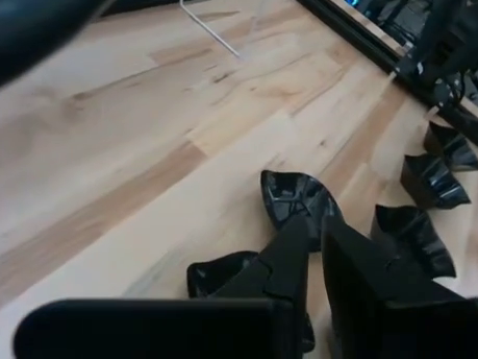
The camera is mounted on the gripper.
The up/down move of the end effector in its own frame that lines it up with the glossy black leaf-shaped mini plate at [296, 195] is 74 millimetres down.
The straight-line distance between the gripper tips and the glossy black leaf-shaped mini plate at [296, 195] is 216 millimetres.
